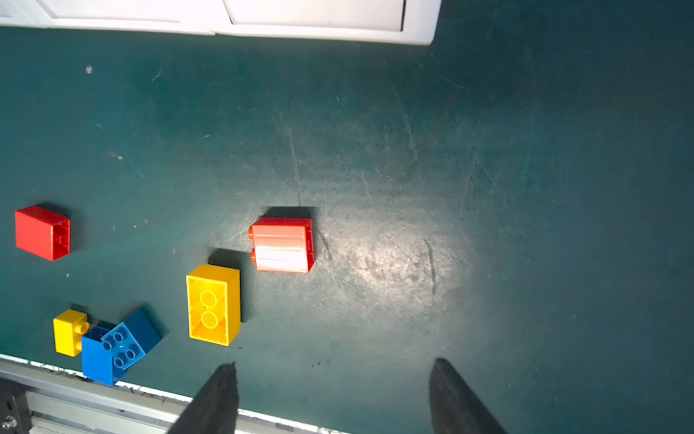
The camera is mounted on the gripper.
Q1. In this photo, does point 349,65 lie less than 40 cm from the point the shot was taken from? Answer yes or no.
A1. Yes

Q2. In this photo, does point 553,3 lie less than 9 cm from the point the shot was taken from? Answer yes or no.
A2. No

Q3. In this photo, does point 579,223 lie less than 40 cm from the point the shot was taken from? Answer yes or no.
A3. Yes

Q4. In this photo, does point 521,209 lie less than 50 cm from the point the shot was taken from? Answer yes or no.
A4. Yes

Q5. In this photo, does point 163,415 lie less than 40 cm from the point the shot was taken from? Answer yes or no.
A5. Yes

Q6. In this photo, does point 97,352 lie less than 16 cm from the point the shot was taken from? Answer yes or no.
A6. No

